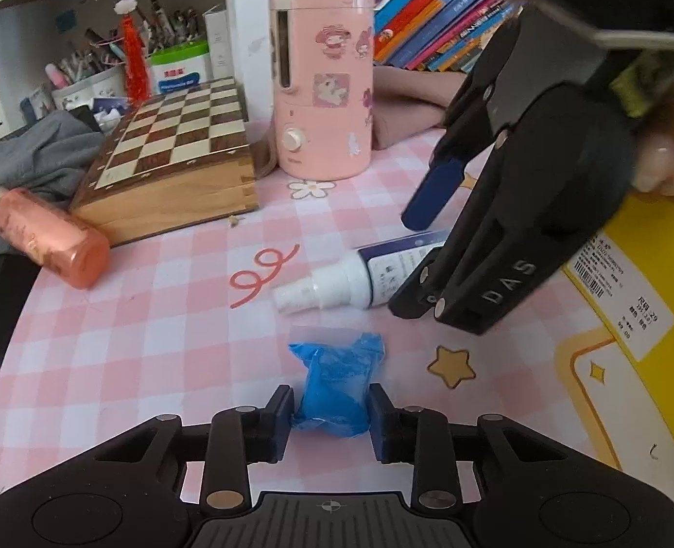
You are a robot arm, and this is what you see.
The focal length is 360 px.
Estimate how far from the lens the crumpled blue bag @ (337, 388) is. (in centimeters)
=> 13.5
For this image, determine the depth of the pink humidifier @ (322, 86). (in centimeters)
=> 24.6
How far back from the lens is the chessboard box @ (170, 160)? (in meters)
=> 0.244
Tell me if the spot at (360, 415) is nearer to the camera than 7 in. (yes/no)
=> yes
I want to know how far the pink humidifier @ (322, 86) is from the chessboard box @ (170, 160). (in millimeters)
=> 125
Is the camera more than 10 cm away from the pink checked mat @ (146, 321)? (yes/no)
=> yes
